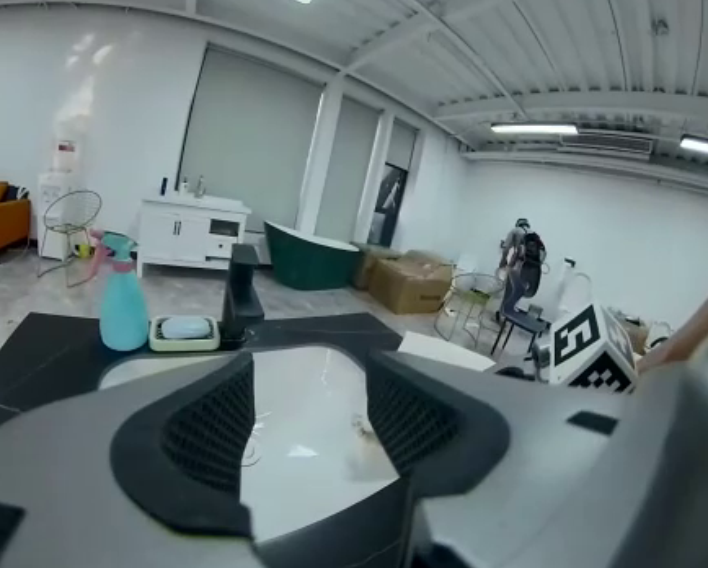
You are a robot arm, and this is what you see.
Input: Give a pixel on a small white soap dish, and its distance along the optical axis in m.
Output: (185, 335), 0.36 m
Input: Give me the depth of the teal spray bottle. Answer in m. Digits only.
Output: 0.27
Input: If I'm looking through this camera, how far away is the black faucet (m)? Digits only.
Output: 0.36
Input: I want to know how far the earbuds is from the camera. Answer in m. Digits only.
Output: not found
